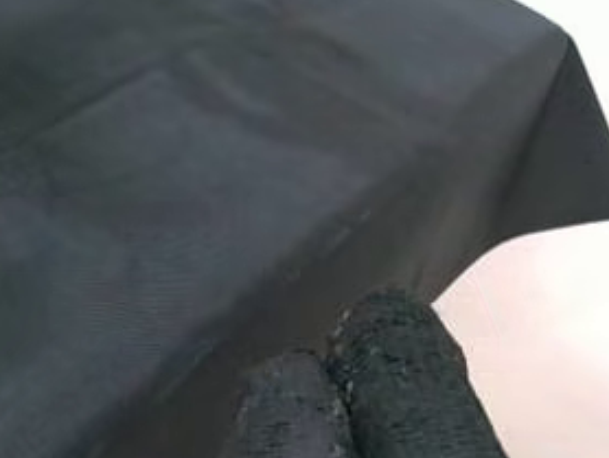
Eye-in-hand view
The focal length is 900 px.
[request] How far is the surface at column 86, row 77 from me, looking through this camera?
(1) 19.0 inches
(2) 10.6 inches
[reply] 2
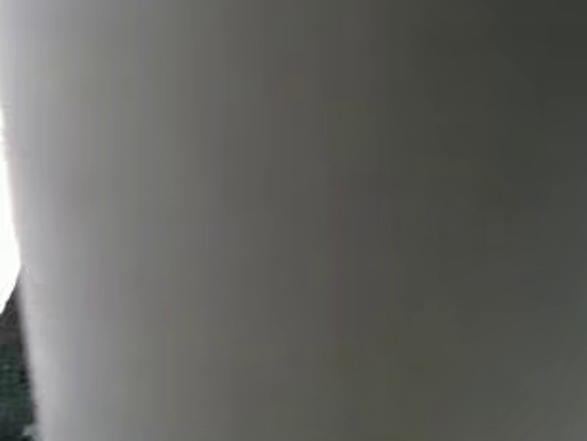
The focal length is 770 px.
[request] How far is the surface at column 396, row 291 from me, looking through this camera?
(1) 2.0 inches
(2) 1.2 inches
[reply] 1
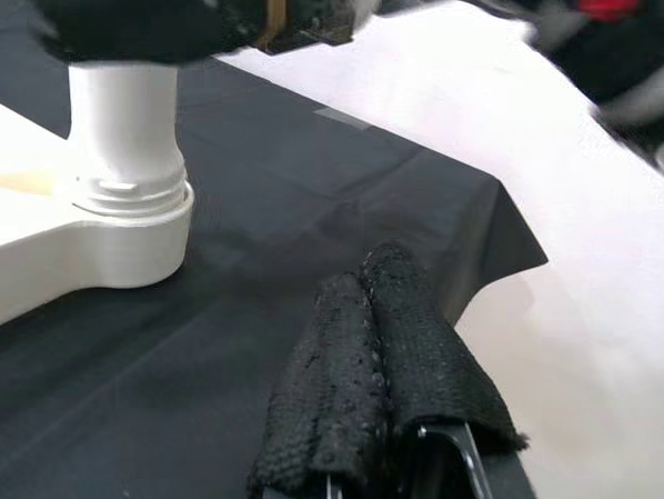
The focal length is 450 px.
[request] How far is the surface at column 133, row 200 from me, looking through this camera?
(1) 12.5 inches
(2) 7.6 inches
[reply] 2
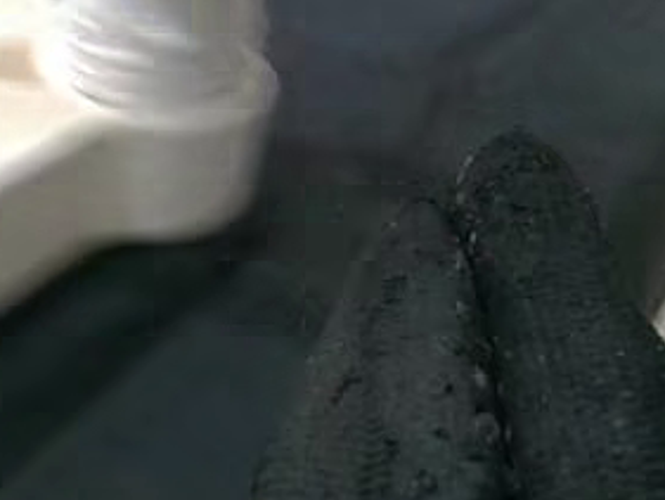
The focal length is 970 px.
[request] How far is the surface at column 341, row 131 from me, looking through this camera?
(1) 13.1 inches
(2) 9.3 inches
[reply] 1
